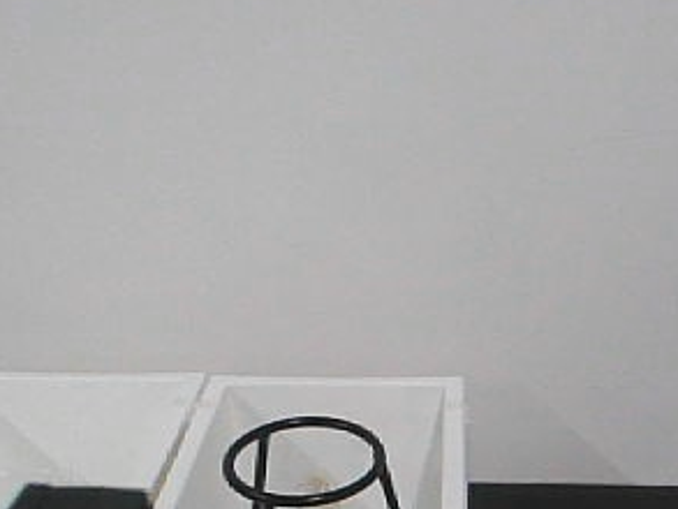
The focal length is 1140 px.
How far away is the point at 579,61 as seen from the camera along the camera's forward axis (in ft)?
2.232

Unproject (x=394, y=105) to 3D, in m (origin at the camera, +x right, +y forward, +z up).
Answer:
(0.034, 0.703, 0.092)

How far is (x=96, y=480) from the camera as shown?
0.730 meters

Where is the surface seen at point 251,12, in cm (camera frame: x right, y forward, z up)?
(-5.2, 69.3, 14.4)

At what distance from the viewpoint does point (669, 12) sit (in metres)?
0.664

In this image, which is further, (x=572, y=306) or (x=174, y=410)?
(x=572, y=306)

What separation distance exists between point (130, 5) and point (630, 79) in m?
0.301

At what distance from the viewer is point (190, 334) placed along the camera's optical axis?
774 millimetres

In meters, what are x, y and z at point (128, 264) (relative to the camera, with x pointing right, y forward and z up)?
(-0.135, 0.761, -0.007)

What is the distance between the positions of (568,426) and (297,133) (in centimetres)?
27.0

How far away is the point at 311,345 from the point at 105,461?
146mm

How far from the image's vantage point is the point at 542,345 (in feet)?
2.459

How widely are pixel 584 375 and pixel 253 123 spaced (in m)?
0.272

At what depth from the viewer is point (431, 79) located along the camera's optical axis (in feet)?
2.279

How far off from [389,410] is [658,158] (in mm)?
228

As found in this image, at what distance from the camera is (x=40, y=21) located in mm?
710

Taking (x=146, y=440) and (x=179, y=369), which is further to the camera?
(x=179, y=369)

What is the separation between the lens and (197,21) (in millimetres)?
699

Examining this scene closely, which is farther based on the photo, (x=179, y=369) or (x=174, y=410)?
(x=179, y=369)

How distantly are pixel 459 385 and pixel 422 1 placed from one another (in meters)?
0.231

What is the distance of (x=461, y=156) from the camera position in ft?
2.326
